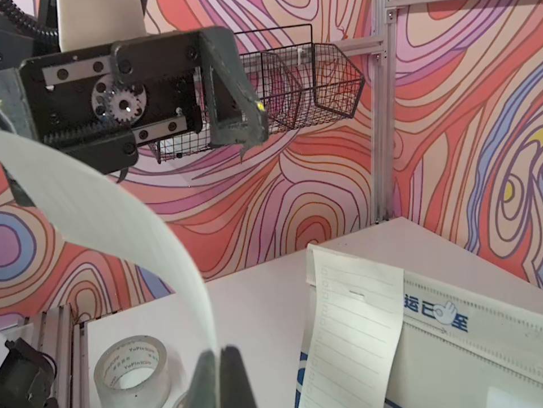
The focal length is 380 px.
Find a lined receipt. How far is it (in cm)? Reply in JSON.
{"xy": [361, 288], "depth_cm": 29.6}
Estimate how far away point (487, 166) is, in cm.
68.6
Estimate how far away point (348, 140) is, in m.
0.872
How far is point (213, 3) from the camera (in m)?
0.706
